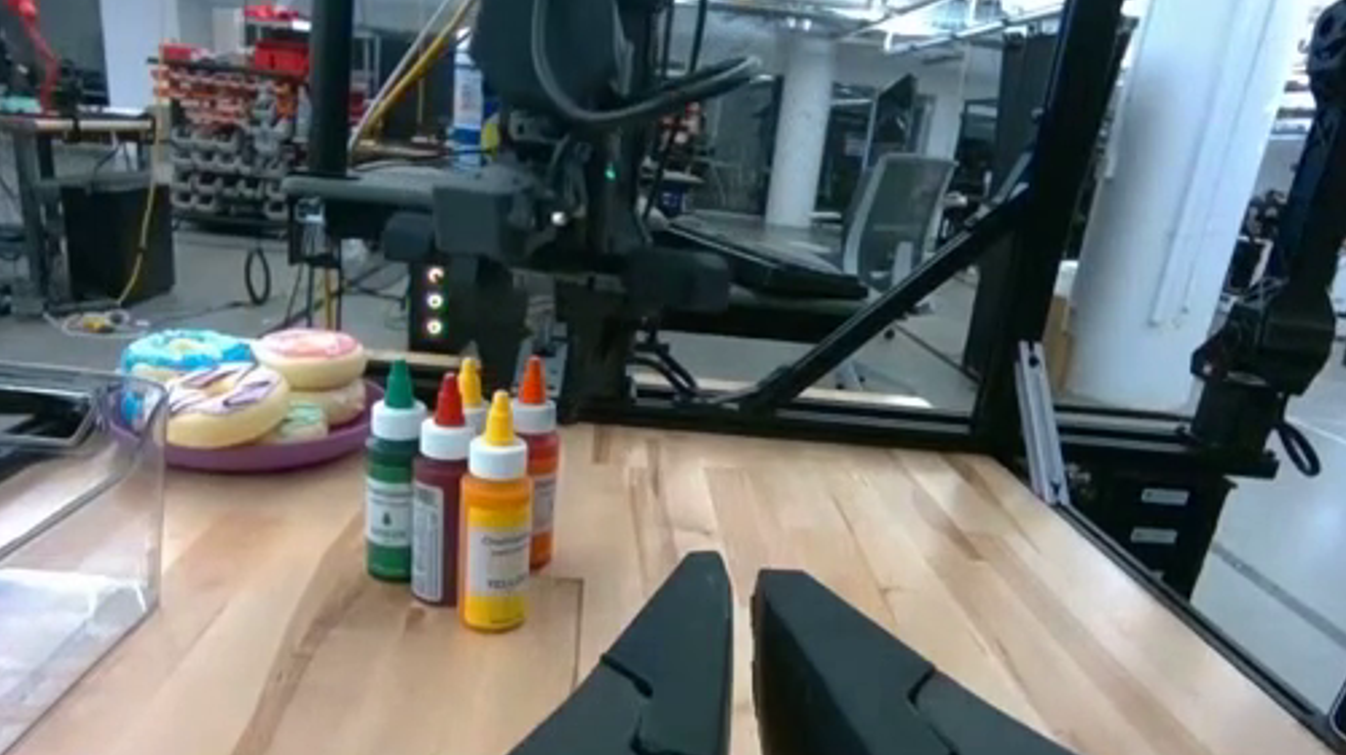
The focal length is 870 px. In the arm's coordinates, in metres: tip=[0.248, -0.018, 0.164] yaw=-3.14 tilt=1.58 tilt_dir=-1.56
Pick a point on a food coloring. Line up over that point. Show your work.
Food coloring: at (447, 484)
Going straight down, the gripper lands: below the image
Gap right in the image: about -0.112 m
Gap up in the image: about 0.302 m
Image right, in the arm's axes = (cos(yaw), sin(yaw)) = (cos(-3.14), sin(-3.14)) = (-1.000, -0.002)
Image up, in the arm's axes = (-sin(yaw), cos(yaw)) = (0.002, -1.000)
Move = gap right * image right + gap up * image up = -0.112 * (-1.000, -0.002) + 0.302 * (0.002, -1.000) = (0.113, -0.302) m
New position = tip + move = (0.248, -0.018) + (0.113, -0.302) = (0.361, -0.320) m
Distance to move = sqrt(0.113^2 + (-0.302)^2) = 0.322 m
Lined up to begin with (within 0.02 m)? 0.322 >= 0.02, so no
